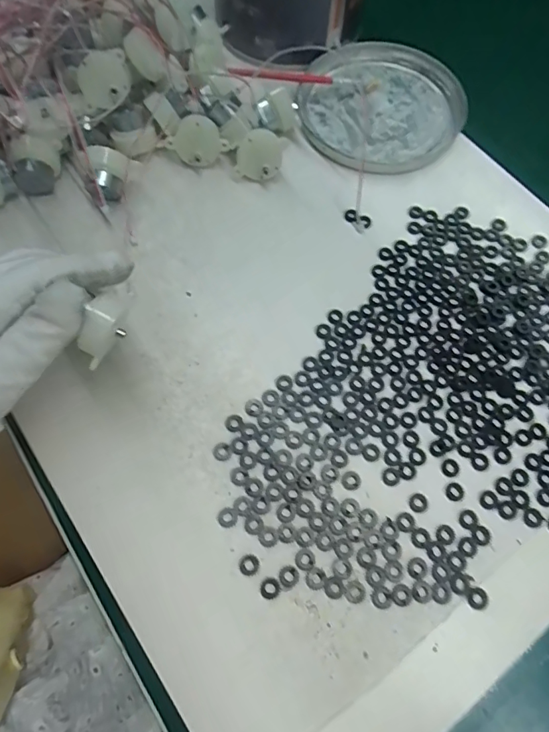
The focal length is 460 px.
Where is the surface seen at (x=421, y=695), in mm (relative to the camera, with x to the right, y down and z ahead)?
(72, 161, 223)

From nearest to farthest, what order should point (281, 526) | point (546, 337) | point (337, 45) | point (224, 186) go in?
point (281, 526)
point (546, 337)
point (224, 186)
point (337, 45)

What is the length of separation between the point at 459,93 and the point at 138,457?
0.37 metres

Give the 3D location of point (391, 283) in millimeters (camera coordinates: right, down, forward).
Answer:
(80, -56, 311)

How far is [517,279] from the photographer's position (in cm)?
31.2

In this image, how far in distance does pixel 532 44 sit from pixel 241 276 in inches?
24.15

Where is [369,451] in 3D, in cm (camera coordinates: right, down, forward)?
(5.6, 5.0, 26.7)

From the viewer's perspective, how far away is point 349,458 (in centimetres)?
26.6

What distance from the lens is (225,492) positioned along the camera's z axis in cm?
25.6

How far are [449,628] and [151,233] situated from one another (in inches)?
11.67

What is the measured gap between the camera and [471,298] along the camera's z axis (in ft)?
1.01

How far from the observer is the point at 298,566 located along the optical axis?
242mm

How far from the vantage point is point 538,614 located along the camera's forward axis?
23.8 centimetres

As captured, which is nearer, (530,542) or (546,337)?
(530,542)

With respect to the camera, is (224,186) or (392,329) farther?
(224,186)

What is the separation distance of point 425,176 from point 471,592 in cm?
28.4

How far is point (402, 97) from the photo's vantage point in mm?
378

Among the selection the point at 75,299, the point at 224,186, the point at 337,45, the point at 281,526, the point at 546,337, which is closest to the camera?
the point at 75,299

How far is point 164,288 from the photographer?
0.30m

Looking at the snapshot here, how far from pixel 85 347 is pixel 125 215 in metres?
0.14

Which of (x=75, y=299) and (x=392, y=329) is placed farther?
(x=392, y=329)

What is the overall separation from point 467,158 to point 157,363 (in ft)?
0.92

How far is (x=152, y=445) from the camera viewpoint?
0.858 ft
